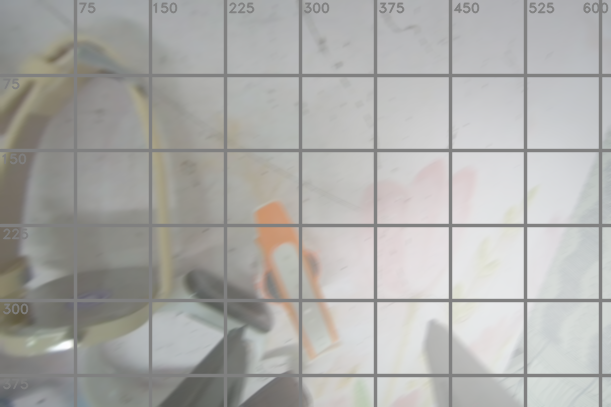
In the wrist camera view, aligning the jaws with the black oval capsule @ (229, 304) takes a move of 0.043 metres left and 0.007 metres up.
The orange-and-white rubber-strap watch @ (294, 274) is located 0.029 metres from the end effector's fingertips.
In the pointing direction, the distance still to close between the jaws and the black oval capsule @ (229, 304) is 0.010 metres.
